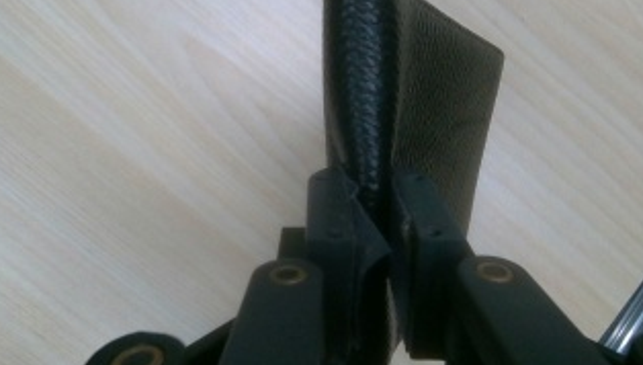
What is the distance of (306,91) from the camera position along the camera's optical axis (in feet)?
0.749

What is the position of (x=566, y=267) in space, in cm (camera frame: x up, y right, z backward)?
(-4.7, 13.5, -24.4)

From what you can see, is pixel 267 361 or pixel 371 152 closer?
pixel 267 361

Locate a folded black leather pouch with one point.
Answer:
[410,101]

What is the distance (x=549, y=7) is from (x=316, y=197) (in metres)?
0.218

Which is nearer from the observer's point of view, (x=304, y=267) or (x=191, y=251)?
(x=304, y=267)

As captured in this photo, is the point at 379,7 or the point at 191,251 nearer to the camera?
the point at 379,7

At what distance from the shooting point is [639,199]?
0.247 meters

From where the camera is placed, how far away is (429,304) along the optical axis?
0.263 feet

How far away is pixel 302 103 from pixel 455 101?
0.082 metres

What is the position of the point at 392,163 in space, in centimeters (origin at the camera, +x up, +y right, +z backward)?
(0.5, 1.8, -11.1)

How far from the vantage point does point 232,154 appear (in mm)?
226

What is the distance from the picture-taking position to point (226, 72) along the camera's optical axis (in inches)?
8.84

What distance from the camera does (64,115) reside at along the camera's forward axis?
21.8 cm

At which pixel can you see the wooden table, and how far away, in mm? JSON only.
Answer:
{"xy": [74, 173], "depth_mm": 218}

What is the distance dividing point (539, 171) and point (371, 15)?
17.6cm

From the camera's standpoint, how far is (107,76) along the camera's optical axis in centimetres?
21.9

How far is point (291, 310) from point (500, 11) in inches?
9.02

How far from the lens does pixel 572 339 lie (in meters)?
0.058
